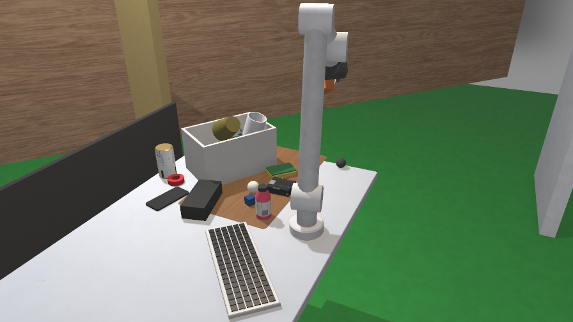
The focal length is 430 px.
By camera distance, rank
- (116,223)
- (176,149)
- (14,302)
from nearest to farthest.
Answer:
(14,302) → (116,223) → (176,149)

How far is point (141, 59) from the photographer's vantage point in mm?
2707

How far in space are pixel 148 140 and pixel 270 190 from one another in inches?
25.88

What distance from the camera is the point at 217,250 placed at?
48.46 inches

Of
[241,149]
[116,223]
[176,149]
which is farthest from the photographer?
[176,149]

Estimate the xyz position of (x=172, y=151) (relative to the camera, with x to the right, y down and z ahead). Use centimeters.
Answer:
(-42.4, -3.4, 159.3)

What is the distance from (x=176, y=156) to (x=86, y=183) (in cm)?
51.8

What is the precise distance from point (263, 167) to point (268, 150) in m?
0.07

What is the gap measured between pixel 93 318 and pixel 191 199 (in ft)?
1.57

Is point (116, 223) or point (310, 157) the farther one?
point (116, 223)

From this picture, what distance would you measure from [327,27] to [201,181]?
705 mm

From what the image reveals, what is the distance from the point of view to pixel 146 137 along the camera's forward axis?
183.5cm

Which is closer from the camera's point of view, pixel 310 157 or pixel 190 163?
pixel 310 157

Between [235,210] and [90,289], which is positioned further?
[235,210]

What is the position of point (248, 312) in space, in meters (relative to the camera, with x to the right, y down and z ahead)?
(-0.092, 0.367, 1.038)

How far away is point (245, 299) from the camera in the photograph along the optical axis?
1.06m

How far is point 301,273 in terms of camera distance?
1170 millimetres

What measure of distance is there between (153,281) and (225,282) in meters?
0.20

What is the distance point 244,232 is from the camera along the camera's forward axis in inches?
51.34

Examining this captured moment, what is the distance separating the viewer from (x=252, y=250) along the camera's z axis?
1.23m

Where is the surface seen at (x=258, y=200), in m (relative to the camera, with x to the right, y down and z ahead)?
(-0.088, 0.126, 1.355)

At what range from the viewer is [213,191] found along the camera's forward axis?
1450 mm

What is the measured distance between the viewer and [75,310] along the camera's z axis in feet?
3.46
